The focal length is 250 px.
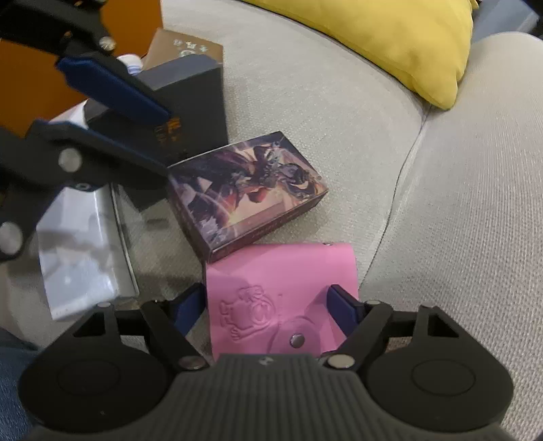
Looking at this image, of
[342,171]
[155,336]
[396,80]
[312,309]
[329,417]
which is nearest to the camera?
[329,417]

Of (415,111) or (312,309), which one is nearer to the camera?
(312,309)

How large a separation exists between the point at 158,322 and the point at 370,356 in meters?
0.066

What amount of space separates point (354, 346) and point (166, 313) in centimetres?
6.7

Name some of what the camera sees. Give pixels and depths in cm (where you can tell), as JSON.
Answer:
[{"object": "pink pouch", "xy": [281, 288]}, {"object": "card box", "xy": [244, 189]}, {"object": "sofa", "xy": [339, 112], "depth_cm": 21.5}]

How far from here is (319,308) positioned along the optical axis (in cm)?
14.1

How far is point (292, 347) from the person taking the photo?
0.432 feet

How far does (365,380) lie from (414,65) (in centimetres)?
34.6

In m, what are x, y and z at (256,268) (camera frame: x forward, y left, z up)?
(0.140, 0.010, -0.020)

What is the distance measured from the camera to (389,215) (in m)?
0.198

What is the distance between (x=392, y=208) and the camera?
0.656 feet

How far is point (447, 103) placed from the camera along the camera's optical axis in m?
0.232

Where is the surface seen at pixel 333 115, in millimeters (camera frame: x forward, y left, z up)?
(212, -54, 109)

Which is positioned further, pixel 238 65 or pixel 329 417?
pixel 238 65

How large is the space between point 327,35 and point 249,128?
0.236 meters

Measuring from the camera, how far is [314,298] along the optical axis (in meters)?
0.142

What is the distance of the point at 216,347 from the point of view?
123 millimetres

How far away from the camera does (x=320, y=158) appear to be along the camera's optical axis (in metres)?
0.196
